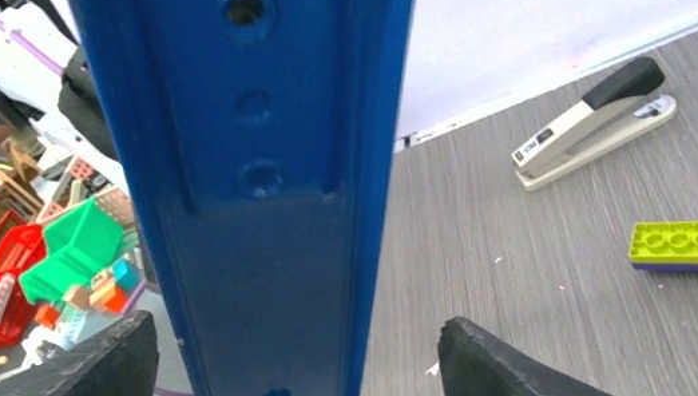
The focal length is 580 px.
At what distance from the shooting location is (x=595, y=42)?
0.73 m

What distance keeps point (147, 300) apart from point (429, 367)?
0.47 metres

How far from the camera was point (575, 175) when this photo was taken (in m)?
0.57

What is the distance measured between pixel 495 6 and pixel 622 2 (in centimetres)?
14.0

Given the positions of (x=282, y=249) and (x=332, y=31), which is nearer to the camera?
(x=332, y=31)

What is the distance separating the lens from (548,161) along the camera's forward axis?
1.881 ft

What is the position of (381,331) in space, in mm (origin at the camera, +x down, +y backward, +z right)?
(130, -560, 31)

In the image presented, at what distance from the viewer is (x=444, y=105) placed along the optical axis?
803 millimetres

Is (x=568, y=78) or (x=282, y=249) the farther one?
(x=568, y=78)

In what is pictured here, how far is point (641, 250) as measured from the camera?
0.46m

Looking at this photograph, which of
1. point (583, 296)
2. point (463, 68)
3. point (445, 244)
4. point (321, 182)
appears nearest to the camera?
point (321, 182)

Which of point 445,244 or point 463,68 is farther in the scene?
point 463,68

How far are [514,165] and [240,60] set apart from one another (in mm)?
579

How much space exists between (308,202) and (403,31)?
0.101 feet

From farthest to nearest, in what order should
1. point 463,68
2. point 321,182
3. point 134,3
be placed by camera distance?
point 463,68
point 321,182
point 134,3

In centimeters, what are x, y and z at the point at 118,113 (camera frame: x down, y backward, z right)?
(-1.2, -7.8, -3.1)

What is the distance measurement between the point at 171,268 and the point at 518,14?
69.2 centimetres

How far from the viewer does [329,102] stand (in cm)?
8.5

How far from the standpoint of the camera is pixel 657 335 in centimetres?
42.9

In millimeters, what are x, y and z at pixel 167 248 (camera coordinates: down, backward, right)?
(8, -95, -31)

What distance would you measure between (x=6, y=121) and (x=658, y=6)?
0.69 m

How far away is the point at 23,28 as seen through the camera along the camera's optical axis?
0.41m

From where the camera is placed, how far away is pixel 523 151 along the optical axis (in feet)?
1.90
